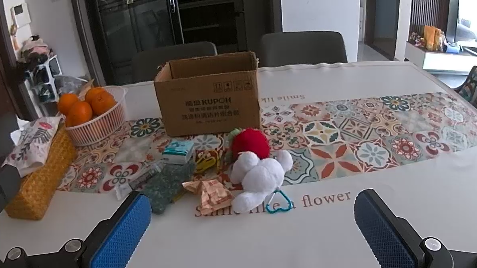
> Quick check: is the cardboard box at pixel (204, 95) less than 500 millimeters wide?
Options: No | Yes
Yes
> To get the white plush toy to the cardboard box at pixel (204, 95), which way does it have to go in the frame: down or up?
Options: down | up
up
